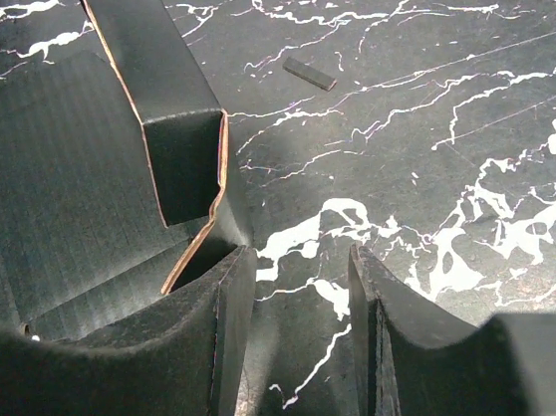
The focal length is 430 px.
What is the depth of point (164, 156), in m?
0.12
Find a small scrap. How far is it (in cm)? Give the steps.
Position in the image: (298, 69)
Opposite edges: (284, 61), (333, 86)
Span in the image = sqrt((333 - 284)^2 + (86 - 61)^2) = 55 px
Real span ≈ 3.0 cm
Depth = focal length * real span / span in the image = 430 * 3.0 / 55 = 23.5 cm
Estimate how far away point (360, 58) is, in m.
0.23
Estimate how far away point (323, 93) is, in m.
0.22
